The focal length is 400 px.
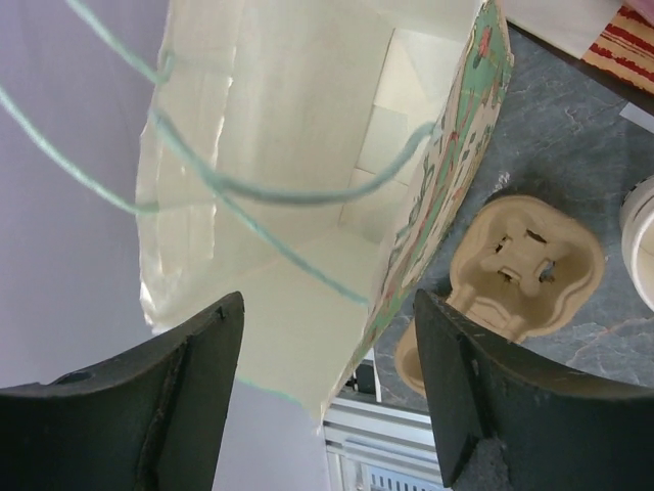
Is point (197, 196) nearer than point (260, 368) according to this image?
No

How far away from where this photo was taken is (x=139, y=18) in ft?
0.923

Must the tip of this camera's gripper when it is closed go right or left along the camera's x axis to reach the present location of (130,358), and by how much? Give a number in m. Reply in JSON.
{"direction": "left", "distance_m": 0.042}

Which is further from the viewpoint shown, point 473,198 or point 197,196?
point 473,198

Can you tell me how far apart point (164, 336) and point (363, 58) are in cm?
31.5

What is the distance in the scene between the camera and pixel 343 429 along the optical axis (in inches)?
20.60

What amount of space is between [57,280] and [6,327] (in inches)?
1.37

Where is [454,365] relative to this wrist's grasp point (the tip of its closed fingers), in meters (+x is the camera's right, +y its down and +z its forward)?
(0.031, 0.010, -0.054)

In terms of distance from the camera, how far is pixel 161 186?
0.208 m

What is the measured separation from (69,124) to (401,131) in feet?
0.900

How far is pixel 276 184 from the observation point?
29.8cm

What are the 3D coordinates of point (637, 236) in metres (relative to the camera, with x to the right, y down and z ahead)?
(0.162, -0.005, 0.211)

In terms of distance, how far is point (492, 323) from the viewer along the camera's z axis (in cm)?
34.6

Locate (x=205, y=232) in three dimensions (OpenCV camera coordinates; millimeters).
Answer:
(-78, -9, 246)

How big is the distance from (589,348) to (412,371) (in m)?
0.164

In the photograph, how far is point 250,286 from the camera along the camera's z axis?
10.95 inches

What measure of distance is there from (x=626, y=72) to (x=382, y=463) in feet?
1.590

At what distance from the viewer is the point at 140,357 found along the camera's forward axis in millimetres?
86

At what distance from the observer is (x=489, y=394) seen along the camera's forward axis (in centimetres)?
7.4

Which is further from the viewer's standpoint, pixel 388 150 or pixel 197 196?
pixel 388 150

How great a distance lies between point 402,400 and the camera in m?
0.475

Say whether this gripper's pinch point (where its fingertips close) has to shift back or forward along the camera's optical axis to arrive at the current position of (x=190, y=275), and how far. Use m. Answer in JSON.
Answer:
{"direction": "forward", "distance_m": 0.090}

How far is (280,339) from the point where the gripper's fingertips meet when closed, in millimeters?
92

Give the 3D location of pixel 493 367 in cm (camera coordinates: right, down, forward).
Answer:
(3.0, 2.3, 7.6)

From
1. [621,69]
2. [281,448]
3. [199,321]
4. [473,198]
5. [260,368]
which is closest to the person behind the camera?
[199,321]

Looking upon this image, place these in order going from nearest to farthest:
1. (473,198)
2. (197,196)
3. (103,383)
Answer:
(103,383) < (197,196) < (473,198)
